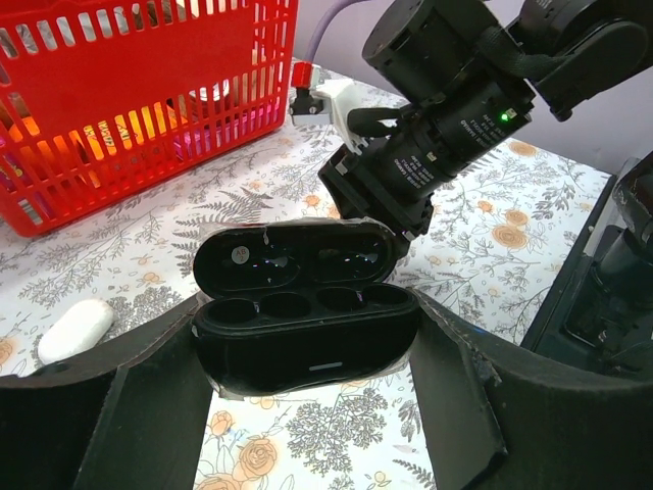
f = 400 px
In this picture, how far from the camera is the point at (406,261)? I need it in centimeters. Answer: 43.9cm
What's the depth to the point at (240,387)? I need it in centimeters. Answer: 10.6cm
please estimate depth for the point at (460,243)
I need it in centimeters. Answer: 46.2cm
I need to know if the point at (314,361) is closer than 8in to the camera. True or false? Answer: true
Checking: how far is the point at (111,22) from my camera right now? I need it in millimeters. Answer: 359mm
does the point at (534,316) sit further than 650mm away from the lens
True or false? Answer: false
